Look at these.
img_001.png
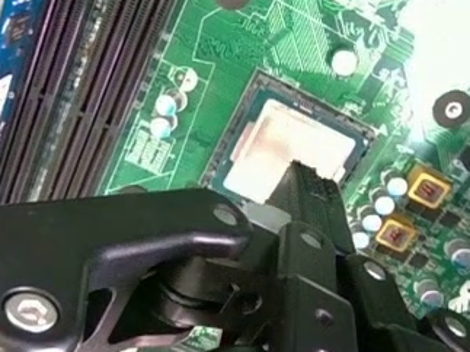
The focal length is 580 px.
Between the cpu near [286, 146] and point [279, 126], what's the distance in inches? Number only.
0.3
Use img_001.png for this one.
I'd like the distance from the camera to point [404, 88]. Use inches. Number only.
6.9
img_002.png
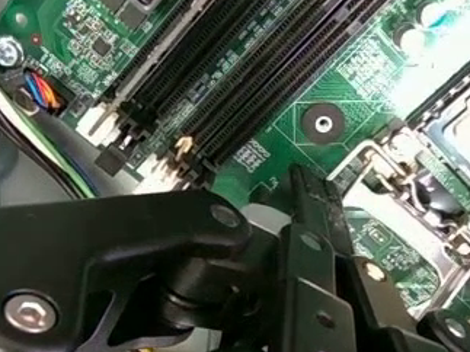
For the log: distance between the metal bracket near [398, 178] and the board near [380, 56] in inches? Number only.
1.4
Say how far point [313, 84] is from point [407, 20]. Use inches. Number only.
1.1
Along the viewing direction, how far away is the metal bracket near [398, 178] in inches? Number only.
6.4
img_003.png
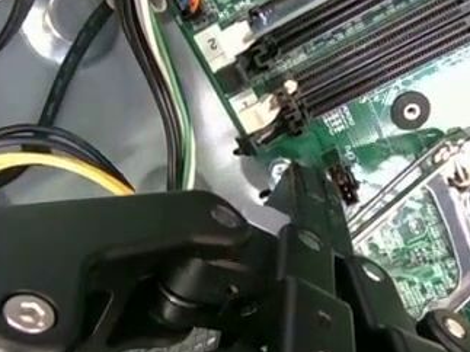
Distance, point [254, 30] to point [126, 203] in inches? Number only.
2.5
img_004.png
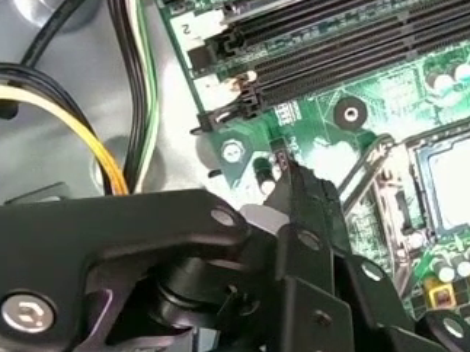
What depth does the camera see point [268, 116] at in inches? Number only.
8.0
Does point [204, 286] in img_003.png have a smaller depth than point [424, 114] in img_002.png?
yes
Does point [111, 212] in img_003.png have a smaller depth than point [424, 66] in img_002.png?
yes
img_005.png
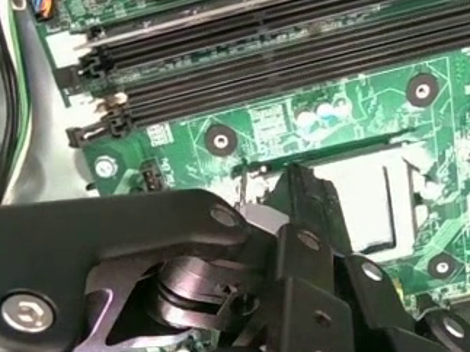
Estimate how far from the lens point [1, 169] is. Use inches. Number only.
8.0
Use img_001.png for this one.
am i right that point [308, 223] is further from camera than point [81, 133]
no
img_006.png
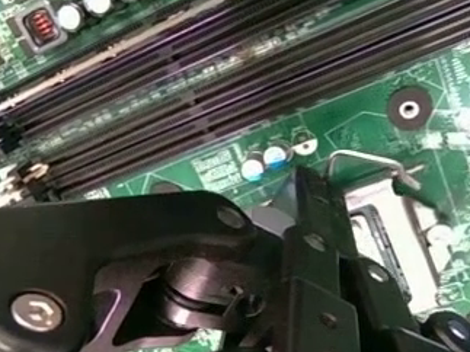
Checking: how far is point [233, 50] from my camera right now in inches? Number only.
6.1
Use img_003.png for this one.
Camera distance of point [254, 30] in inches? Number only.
5.7
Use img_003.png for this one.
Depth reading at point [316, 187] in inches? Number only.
6.2
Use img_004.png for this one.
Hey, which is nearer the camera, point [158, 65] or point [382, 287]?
point [382, 287]
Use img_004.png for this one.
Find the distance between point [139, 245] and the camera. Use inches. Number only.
3.7
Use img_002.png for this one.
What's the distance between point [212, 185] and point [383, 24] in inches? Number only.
2.5
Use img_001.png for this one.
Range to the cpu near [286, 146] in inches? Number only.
7.1
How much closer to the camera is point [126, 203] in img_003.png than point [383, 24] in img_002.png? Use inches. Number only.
1.8
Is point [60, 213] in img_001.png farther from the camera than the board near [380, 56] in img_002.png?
no
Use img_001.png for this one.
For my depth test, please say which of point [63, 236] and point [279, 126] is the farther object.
point [279, 126]
